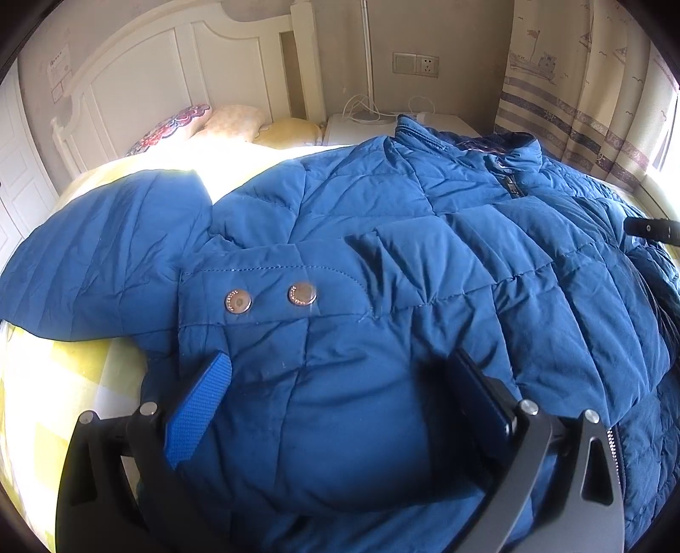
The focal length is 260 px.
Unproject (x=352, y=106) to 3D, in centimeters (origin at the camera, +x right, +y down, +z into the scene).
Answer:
(5.1, -62.2, 79.7)

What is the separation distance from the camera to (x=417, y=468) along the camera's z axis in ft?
0.264

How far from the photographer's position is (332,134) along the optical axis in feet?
2.322

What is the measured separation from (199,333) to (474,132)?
3.129 ft

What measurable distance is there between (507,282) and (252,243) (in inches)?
6.26

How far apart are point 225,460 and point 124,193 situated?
20.6 centimetres

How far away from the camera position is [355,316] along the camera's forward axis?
116mm

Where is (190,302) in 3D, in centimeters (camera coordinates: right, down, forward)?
(-7.6, 1.2, 11.9)

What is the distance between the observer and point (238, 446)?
0.086m

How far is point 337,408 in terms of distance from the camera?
3.79 inches

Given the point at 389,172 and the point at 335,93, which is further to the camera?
the point at 335,93

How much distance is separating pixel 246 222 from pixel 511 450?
0.201 m

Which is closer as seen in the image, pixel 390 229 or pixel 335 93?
pixel 390 229

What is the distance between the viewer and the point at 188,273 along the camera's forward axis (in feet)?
0.427

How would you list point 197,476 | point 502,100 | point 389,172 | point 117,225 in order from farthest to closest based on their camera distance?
1. point 502,100
2. point 389,172
3. point 117,225
4. point 197,476

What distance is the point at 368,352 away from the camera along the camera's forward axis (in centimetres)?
10.8

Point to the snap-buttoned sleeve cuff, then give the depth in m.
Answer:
[272, 298], 0.120 m

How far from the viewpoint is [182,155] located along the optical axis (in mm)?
280
